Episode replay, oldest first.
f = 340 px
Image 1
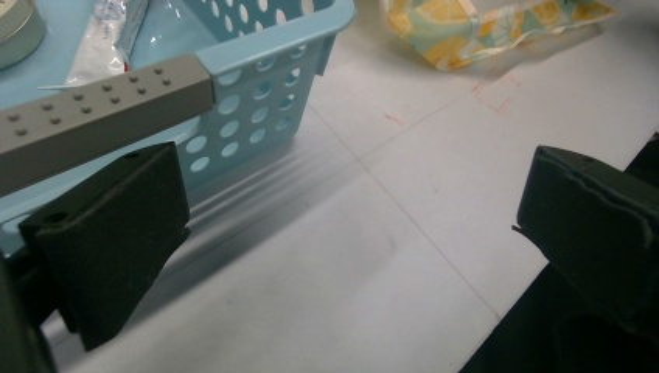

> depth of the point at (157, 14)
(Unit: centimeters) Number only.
21.2
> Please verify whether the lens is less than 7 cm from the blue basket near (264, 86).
No.
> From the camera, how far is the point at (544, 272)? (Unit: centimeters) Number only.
18.0
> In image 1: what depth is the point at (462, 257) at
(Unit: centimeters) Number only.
17.5
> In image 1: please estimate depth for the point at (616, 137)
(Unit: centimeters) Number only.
24.9
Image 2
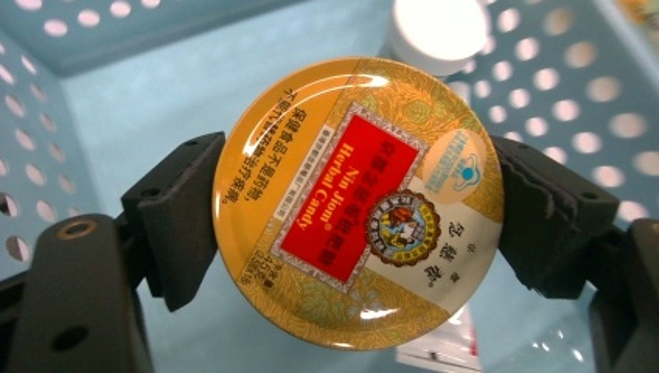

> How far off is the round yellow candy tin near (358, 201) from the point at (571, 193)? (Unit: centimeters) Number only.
4.1
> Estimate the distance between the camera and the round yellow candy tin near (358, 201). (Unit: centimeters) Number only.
7.3
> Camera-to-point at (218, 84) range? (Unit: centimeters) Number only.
17.8
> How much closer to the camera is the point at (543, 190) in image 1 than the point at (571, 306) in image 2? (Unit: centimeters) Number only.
8.9
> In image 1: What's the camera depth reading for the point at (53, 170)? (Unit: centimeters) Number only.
8.2
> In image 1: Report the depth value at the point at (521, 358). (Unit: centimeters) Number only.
15.4
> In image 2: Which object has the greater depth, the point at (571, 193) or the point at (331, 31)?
point at (331, 31)
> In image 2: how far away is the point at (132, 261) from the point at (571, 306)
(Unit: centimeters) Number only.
19.5
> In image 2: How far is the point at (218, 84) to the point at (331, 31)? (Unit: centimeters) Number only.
7.1
